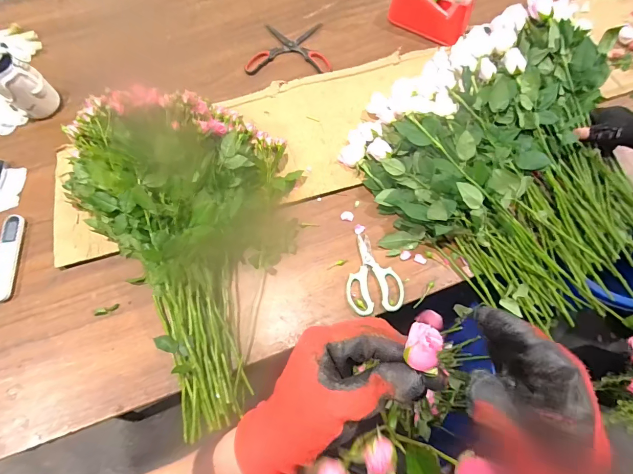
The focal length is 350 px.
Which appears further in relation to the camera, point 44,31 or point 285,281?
point 44,31

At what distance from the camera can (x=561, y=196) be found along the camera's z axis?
687 millimetres

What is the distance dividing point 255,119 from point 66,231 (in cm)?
46.8

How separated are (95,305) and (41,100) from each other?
21.89 inches

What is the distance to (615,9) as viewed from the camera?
967mm

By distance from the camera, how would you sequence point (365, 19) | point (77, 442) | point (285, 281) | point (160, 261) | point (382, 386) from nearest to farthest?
point (382, 386) → point (160, 261) → point (285, 281) → point (365, 19) → point (77, 442)

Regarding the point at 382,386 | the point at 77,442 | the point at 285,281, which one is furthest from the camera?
the point at 77,442

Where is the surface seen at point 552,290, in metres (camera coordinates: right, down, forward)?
(0.442, 0.101, 0.648)

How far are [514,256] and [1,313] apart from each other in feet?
3.296

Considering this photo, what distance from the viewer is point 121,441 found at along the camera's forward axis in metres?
1.246

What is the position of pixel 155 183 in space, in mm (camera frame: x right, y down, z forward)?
(-270, -90, 580)

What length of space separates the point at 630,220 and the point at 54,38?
151.5 cm

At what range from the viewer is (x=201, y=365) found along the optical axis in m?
0.563

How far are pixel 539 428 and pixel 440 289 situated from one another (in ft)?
1.505

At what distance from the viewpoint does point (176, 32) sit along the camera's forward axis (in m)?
0.966

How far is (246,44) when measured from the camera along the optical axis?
3.105 feet

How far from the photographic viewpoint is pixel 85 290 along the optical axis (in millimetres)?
702

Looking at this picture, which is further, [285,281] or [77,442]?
[77,442]

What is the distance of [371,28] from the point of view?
972mm

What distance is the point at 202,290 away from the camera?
59.7 cm

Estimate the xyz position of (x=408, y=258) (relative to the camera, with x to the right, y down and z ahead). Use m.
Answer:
(0.181, 0.043, 0.682)

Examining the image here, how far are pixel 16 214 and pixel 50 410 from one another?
0.413 m

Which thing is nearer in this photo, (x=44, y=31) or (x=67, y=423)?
(x=67, y=423)
